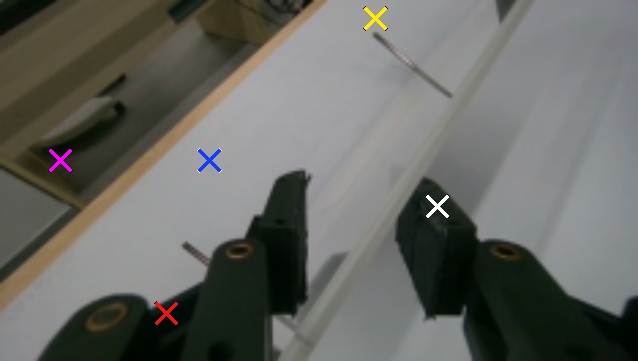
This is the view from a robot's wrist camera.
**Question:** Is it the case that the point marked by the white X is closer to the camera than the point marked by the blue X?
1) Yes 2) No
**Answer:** 1

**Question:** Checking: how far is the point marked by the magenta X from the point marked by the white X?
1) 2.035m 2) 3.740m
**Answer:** 1

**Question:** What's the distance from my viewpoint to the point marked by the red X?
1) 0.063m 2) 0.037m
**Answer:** 1

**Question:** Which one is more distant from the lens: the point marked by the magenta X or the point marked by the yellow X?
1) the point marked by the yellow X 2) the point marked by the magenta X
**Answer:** 2

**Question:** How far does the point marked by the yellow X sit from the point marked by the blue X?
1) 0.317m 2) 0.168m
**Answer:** 1

